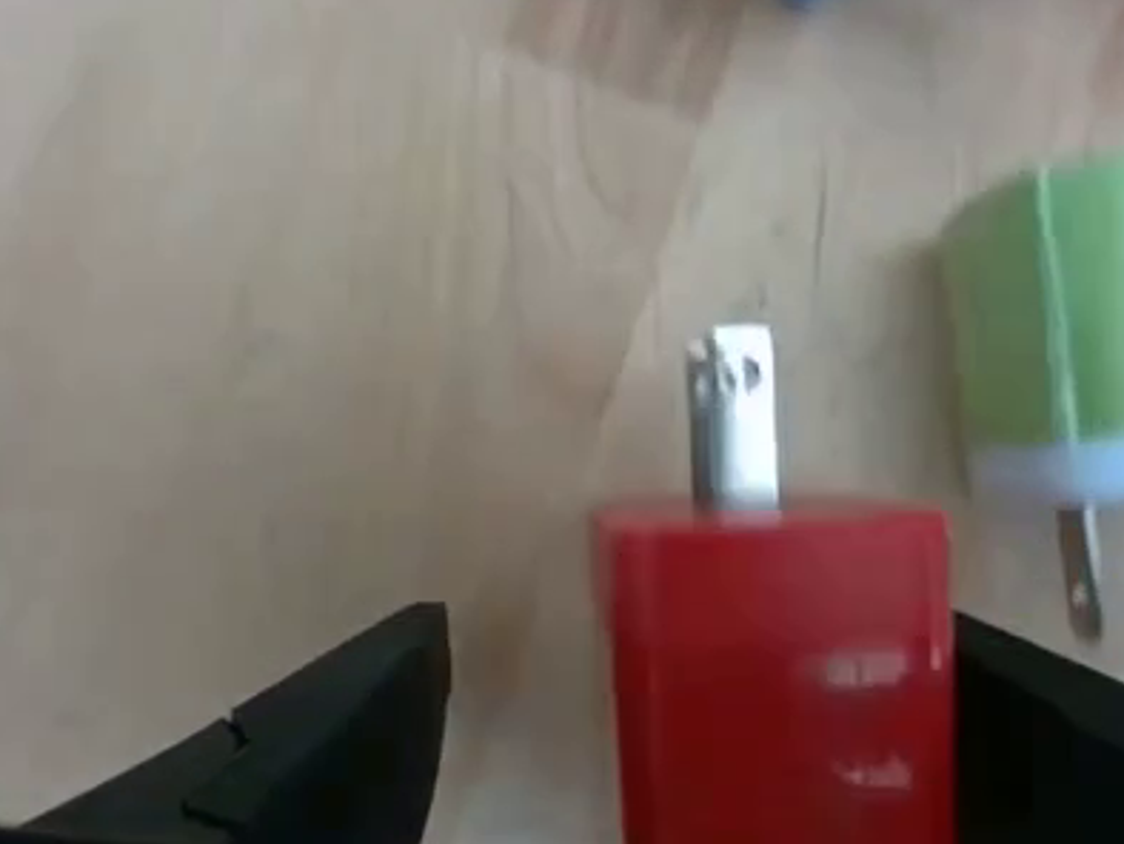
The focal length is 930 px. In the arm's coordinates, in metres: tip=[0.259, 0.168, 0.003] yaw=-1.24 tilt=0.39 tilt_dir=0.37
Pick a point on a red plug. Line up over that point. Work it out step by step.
Red plug: pixel (777, 605)
Where the gripper would land: (668, 636)
Gap right in the image ≈ 0.006 m
Gap up in the image ≈ 0.006 m
Image right, in the arm's axes = (cos(yaw), sin(yaw)) = (cos(-1.24), sin(-1.24)) = (0.325, -0.946)
Image up, in the arm's axes = (-sin(yaw), cos(yaw)) = (0.946, 0.325)
Move = gap right × image right + gap up × image up = 0.006 × (0.325, -0.946) + 0.006 × (0.946, 0.325) = (0.008, -0.004) m
Target = tip + move = (0.259, 0.168) + (0.008, -0.004) = (0.267, 0.164) m
Length of the move = √(0.008² + (-0.004)²) = 0.009 m
Already lined up (within 0.02 m)? 0.009 < 0.02, so yes
